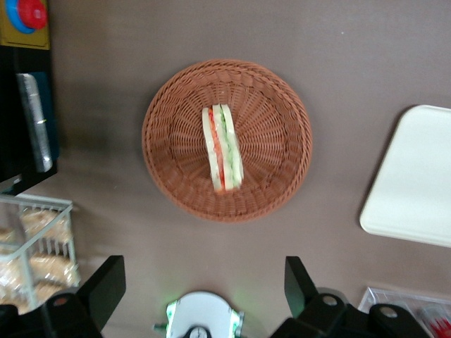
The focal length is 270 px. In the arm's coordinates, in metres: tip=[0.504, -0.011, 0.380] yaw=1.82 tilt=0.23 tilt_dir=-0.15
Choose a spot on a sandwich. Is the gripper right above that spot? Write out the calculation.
Sandwich: pixel (223, 148)
Going straight down, the gripper lands at: (236, 134)
Error right in the image ≈ -0.019 m
Error up in the image ≈ -0.017 m
Image right, in the arm's axes = (cos(yaw), sin(yaw)) = (cos(1.82), sin(1.82)) = (-0.247, 0.969)
Image up, in the arm's axes = (-sin(yaw), cos(yaw)) = (-0.969, -0.247)
Move = error right × image right + error up × image up = -0.019 × (-0.247, 0.969) + (-0.017) × (-0.969, -0.247) = (0.021, -0.014) m
Goal = tip + move = (0.504, -0.011) + (0.021, -0.014) = (0.525, -0.025) m
Length of the move = √(0.021² + (-0.014)²) = 0.025 m
Lined up (within 0.02 m)? 0.025 ≥ 0.02, so no
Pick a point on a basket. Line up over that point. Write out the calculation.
Basket: pixel (165, 176)
Going straight down, the gripper lands at: (236, 134)
Error right in the image ≈ -0.134 m
Error up in the image ≈ -0.090 m
Image right, in the arm's axes = (cos(yaw), sin(yaw)) = (cos(1.82), sin(1.82)) = (-0.247, 0.969)
Image up, in the arm's axes = (-sin(yaw), cos(yaw)) = (-0.969, -0.247)
Move = error right × image right + error up × image up = -0.134 × (-0.247, 0.969) + (-0.090) × (-0.969, -0.247) = (0.120, -0.108) m
Goal = tip + move = (0.504, -0.011) + (0.120, -0.108) = (0.624, -0.119) m
Length of the move = √(0.120² + (-0.108)²) = 0.161 m
Lined up already (within 0.02 m)? 0.161 ≥ 0.02, so no
